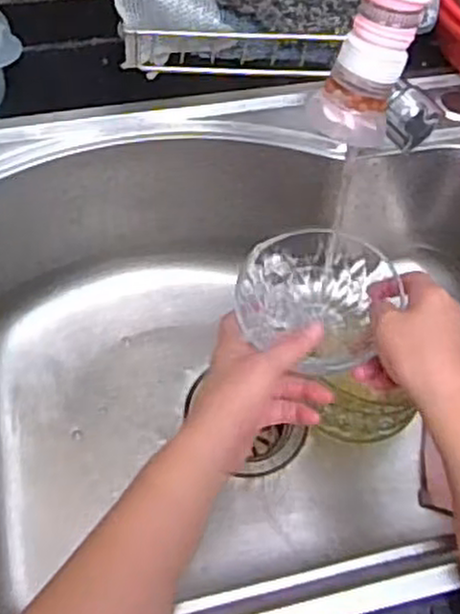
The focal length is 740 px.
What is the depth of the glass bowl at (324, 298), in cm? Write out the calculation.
Edge pixels: (234, 296), (401, 296)
Actual span ~ 12.9 cm
Span in the image = 401 - 234 = 167 px
Depth = focal length * actual span / span in the image = 740 * 12.9 / 167 = 57.2 cm
